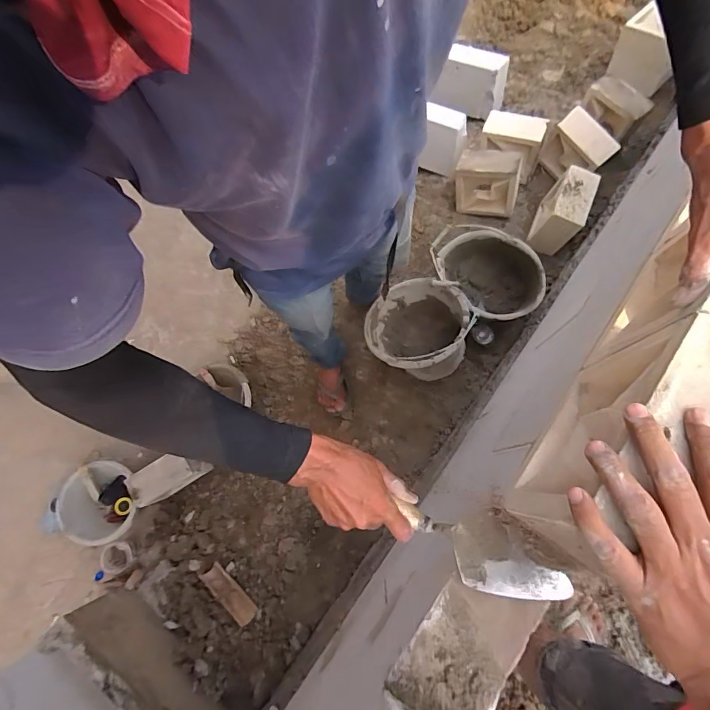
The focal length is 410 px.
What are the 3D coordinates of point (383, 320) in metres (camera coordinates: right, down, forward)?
(0.087, -0.106, 1.264)

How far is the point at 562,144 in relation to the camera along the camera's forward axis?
130.9 cm

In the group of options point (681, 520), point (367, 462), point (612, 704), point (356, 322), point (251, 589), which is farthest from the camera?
point (356, 322)

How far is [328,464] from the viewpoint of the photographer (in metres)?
0.459

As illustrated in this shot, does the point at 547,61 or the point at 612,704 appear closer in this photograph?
the point at 612,704

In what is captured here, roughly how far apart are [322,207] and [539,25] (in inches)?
74.06

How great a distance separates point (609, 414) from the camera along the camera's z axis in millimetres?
368

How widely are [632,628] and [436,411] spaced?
0.693m

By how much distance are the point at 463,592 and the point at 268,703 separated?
740mm

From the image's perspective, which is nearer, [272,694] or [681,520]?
[681,520]

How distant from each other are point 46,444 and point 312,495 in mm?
1404

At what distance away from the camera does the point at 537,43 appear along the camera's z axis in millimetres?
1637

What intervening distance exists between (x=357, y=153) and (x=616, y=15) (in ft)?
6.793

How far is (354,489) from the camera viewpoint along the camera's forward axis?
461 millimetres

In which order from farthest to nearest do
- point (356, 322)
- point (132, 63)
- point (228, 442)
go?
point (356, 322) > point (228, 442) > point (132, 63)

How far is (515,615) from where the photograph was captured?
0.439m

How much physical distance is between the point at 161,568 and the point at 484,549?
1.148 m

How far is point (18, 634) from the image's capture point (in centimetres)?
123.4

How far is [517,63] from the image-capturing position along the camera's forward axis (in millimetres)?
1599

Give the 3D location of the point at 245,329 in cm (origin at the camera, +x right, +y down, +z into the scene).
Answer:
(-40.8, -9.6, 152.0)

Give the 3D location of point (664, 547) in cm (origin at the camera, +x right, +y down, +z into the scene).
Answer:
(19.6, 12.2, 25.9)

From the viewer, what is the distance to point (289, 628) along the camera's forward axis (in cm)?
105.4
